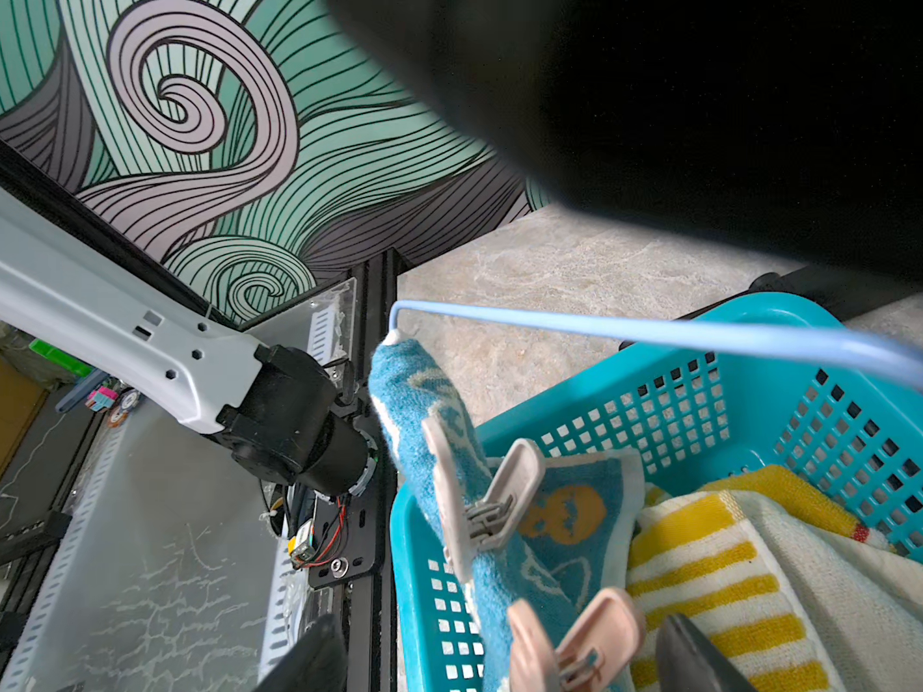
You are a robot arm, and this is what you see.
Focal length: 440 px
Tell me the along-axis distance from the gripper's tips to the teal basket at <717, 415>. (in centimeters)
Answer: about 18.9 centimeters
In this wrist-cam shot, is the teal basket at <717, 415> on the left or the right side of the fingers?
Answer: right
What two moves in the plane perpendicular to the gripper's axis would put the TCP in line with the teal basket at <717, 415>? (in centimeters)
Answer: 14.9 centimeters right and 5.7 centimeters down
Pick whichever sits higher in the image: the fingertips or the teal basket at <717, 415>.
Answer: the teal basket at <717, 415>
